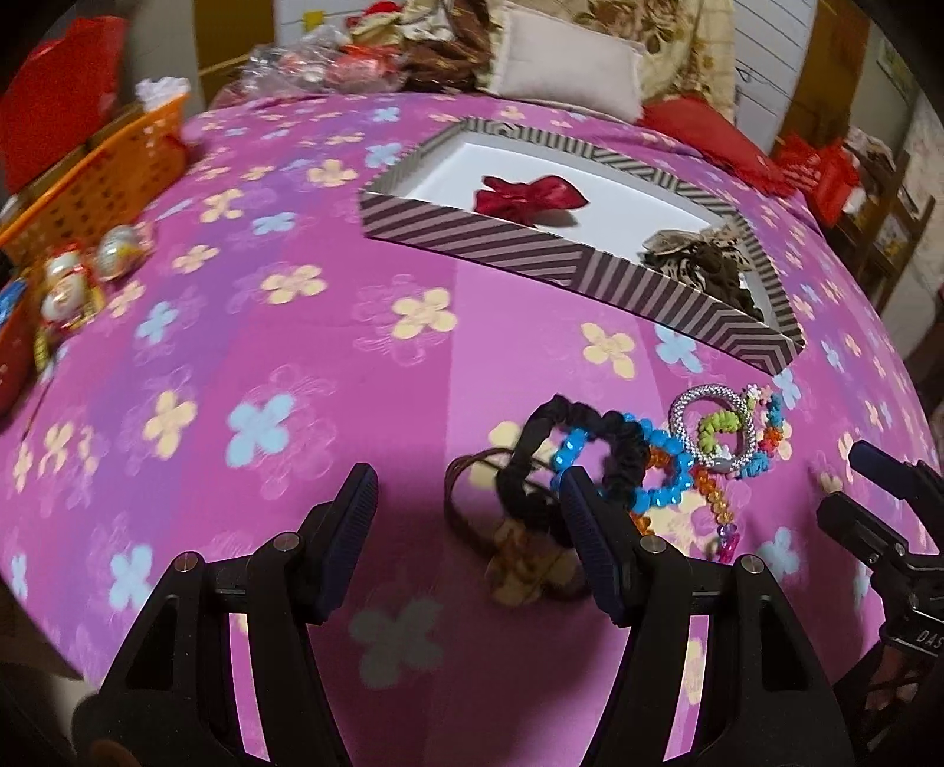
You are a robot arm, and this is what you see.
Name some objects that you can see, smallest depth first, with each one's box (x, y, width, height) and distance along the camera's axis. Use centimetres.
1. brown hair tie: [444, 447, 146, 154], 13.3 cm
2. colorful bead bracelet: [692, 466, 48, 98], 13.5 cm
3. black scrunchie: [496, 395, 152, 153], 13.8 cm
4. blue bead bracelet: [550, 428, 39, 63], 15.2 cm
5. colorful bead bracelet: [738, 393, 46, 85], 16.5 cm
6. colorful bead bracelet: [697, 409, 45, 48], 16.7 cm
7. silver bracelet: [668, 384, 90, 89], 17.5 cm
8. striped box: [359, 117, 446, 258], 20.1 cm
9. brown scrunchie: [643, 241, 121, 81], 21.9 cm
10. red hair bow: [474, 175, 114, 51], 23.2 cm
11. red pillow: [638, 96, 157, 100], 56.0 cm

